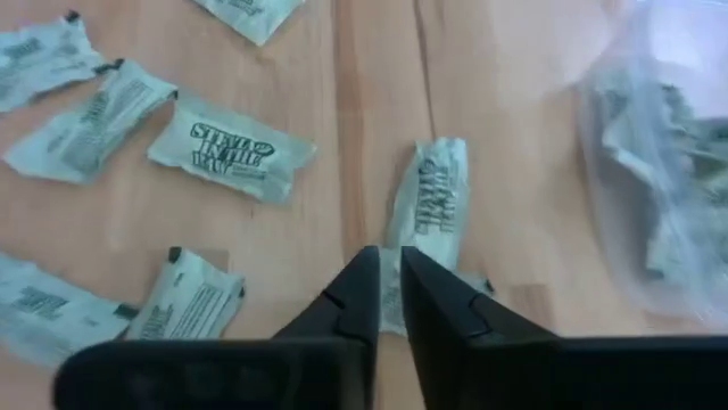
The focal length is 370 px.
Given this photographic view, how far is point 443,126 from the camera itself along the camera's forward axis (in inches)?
6.82

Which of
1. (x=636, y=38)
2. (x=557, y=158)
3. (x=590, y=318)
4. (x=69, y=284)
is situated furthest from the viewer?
(x=636, y=38)

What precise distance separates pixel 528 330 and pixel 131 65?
0.551ft

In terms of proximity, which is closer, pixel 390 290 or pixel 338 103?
pixel 390 290

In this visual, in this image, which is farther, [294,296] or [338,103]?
[338,103]

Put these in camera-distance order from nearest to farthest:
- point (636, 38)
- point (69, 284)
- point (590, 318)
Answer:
point (69, 284)
point (590, 318)
point (636, 38)

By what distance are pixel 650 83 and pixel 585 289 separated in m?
0.118

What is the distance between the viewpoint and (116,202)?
13.8 cm

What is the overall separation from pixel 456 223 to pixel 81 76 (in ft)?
0.540

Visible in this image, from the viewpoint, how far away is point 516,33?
0.656 ft

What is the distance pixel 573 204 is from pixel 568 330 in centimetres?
5.7

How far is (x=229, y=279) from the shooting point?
135mm

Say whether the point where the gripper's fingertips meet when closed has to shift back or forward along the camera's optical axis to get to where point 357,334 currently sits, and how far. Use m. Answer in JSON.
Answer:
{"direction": "back", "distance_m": 0.050}

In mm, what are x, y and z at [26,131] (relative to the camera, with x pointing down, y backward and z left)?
(-27, -141, 128)

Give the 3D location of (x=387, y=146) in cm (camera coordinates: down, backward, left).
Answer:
(-2.5, -16.5, -1.1)

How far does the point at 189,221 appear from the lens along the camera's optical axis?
141mm

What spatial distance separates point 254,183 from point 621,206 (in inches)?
6.63

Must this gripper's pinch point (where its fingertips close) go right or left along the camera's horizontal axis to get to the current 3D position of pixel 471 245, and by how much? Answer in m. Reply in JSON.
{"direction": "right", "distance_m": 0.036}

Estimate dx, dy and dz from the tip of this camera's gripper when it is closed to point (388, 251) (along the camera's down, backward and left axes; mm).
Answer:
(1, -40, 0)

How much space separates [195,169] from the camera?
0.143 meters

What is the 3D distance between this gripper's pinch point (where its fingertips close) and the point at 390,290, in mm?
38

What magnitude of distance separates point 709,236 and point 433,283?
144mm

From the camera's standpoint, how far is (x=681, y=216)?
0.153 meters

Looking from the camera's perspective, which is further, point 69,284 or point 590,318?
point 590,318

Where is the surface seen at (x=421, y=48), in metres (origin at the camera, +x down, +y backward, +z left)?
(-0.077, -0.186, -0.030)

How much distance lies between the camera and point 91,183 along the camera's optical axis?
0.453ft

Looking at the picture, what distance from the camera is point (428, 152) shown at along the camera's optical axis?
16.2 cm
